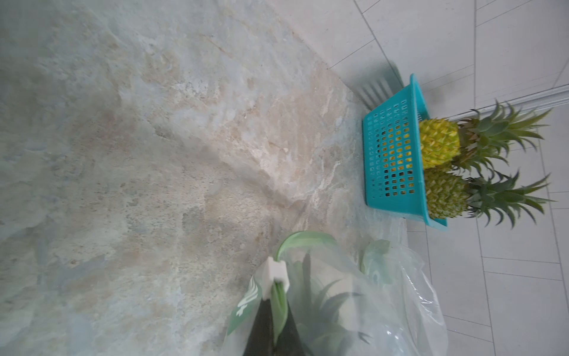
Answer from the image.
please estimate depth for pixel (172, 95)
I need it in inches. 5.9 inches
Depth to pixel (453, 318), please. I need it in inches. 22.9 inches
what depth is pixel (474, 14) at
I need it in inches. 11.6 inches
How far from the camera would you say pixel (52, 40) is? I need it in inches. 4.3 inches
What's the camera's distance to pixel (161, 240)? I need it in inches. 5.4 inches
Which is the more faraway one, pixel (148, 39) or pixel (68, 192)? pixel (148, 39)
